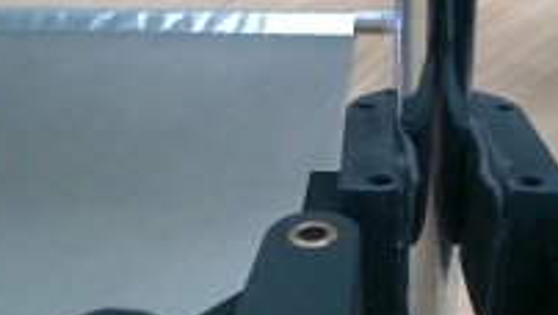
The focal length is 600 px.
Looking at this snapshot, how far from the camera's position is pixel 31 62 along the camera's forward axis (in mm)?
348

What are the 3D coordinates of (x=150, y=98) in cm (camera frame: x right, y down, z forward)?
(-6.2, -3.0, 30.9)

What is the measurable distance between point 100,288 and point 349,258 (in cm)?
16.2

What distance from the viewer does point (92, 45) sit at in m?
0.36

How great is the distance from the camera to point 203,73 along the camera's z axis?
326mm

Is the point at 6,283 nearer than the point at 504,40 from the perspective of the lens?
Yes

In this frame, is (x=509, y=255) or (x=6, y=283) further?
(x=6, y=283)

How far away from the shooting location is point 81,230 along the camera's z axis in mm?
236

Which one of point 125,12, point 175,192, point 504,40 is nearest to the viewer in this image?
point 175,192

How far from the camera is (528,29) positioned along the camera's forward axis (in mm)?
345

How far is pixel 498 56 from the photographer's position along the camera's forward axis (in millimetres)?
320

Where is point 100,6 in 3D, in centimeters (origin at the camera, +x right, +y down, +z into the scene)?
(-11.5, -9.9, 40.7)

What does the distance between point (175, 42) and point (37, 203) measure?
13.9 cm

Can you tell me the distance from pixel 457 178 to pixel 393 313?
0.02m

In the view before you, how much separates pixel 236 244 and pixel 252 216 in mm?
15

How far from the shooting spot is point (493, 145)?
0.09m

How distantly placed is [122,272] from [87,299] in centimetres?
1.4

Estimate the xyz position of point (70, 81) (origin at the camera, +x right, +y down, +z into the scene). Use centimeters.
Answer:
(-10.6, -4.0, 32.8)

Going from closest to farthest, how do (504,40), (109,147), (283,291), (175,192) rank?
1. (283,291)
2. (175,192)
3. (109,147)
4. (504,40)

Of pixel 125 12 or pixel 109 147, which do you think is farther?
pixel 125 12

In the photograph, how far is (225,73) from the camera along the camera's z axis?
1.065 ft

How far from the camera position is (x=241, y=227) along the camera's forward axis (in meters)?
0.23
